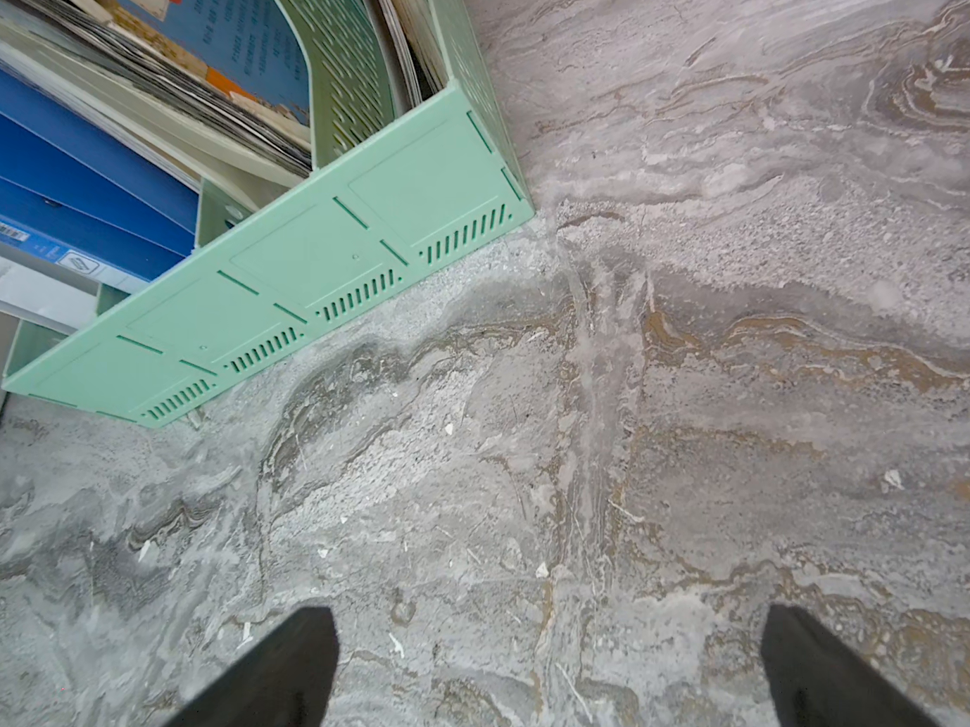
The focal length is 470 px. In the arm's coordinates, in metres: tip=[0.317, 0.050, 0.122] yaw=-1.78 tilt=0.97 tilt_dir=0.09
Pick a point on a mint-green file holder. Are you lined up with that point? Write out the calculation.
Mint-green file holder: at (413, 193)
Spot straight below the gripper: (666, 617)
Error right in the image ≈ -0.104 m
Error up in the image ≈ 0.188 m
Image right, in the arm's axes = (cos(yaw), sin(yaw)) = (cos(-1.78), sin(-1.78)) = (-0.208, -0.978)
Image up, in the arm's axes = (-sin(yaw), cos(yaw)) = (0.978, -0.208)
Move = error right × image right + error up × image up = -0.104 × (-0.208, -0.978) + 0.188 × (0.978, -0.208) = (0.205, 0.063) m
New position = tip + move = (0.317, 0.050) + (0.205, 0.063) = (0.522, 0.113) m
Distance to move = √(0.205² + 0.063²) = 0.214 m
Lined up (within 0.02 m)? 0.214 ≥ 0.02, so no
